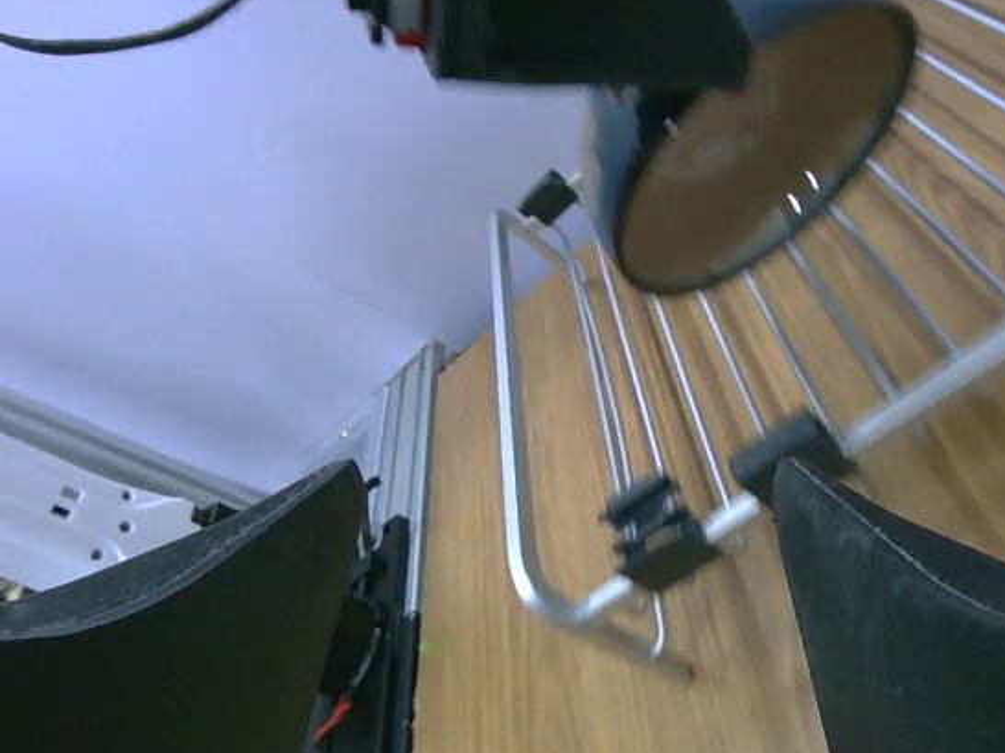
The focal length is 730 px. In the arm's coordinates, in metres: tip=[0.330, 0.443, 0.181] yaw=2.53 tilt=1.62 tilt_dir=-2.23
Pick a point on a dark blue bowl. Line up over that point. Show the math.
Dark blue bowl: at (702, 179)
Spot straight below the gripper: (905, 694)
Offset right in the image ≈ 0.029 m, ignoring height (the point only appears left of the landing spot because of the viewpoint)
Offset up in the image ≈ 0.126 m
Image right, in the arm's axes = (cos(yaw), sin(yaw)) = (cos(2.53), sin(2.53)) = (-0.819, 0.574)
Image up, in the arm's axes = (-sin(yaw), cos(yaw)) = (-0.574, -0.819)
Move = offset right · image right + offset up · image up = 0.029 · (-0.819, 0.574) + 0.126 · (-0.574, -0.819) = (-0.096, -0.087) m
Target = tip + move = (0.330, 0.443) + (-0.096, -0.087) = (0.234, 0.356) m
Distance to move = √((-0.096)² + (-0.087)²) = 0.130 m
Lined up before the move (within 0.02 m)? 0.130 ≥ 0.02, so no
